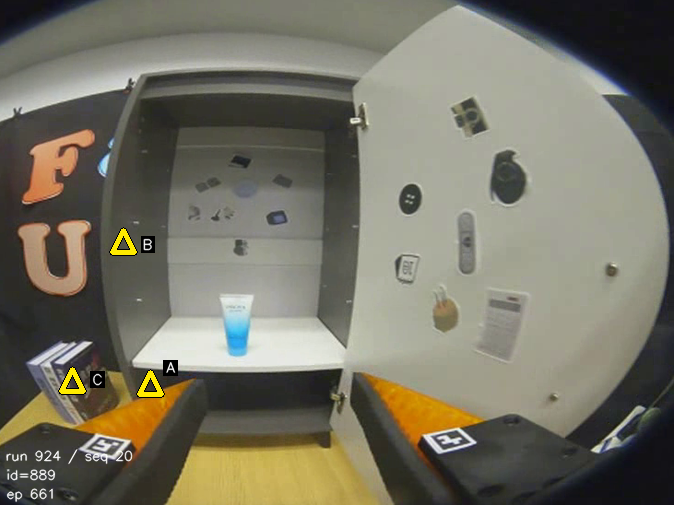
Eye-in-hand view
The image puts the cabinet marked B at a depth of 0.392 m.
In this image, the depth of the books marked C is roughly 0.401 m.
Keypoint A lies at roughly 0.458 m from the camera.
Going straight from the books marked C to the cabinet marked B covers 0.401 m.
